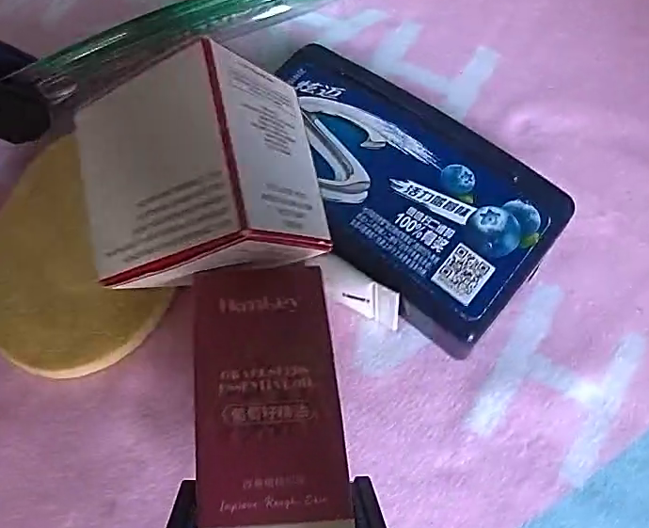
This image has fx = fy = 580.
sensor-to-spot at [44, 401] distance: 14.6 centimeters
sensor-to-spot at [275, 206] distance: 11.8 centimeters
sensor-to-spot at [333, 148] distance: 14.5 centimeters
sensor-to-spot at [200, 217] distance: 11.1 centimeters
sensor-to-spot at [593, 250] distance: 15.0 centimeters
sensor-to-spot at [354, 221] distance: 13.7 centimeters
